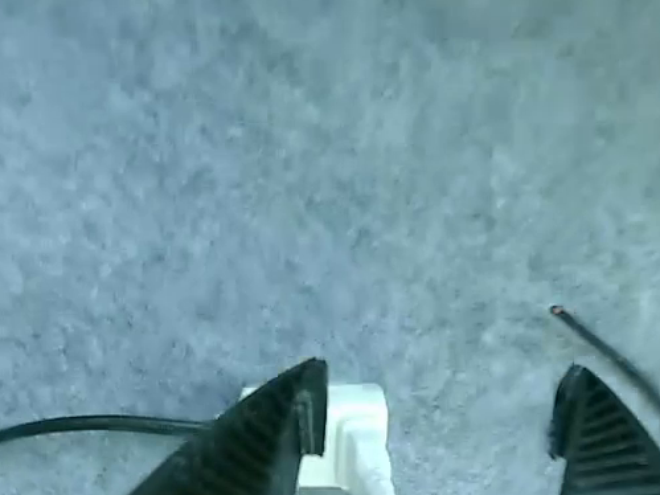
- Does point <204, 477> appear closer to the camera than the plugged socket at <356, 408> in this picture? Yes or no?
- yes
- Find the depth of point <478, 19>. Tell me briefly.
- Relative to the camera, point <478, 19> sits at a depth of 7.1 inches.
- distance from camera to point <369, 413>? Tell me briefly.
- From where the picture was taken, point <369, 413> is about 7.5 inches away.
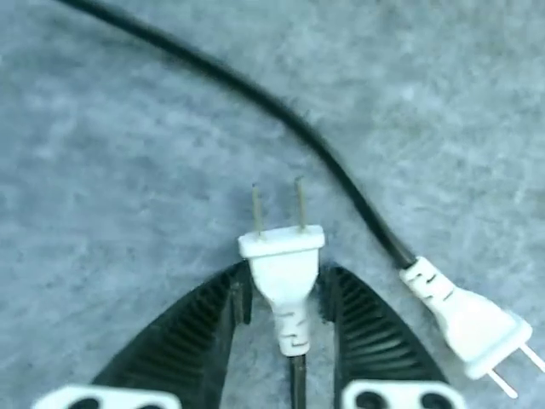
- Find the depth of the plug at <281, 268>. Tell me briefly.
- Relative to the camera, the plug at <281, 268> sits at a depth of 4.0 inches.
- distance from camera to the grey table at <102, 170>? Tell me briefly.
- From where the picture was taken, the grey table at <102, 170> is about 4.0 inches away.
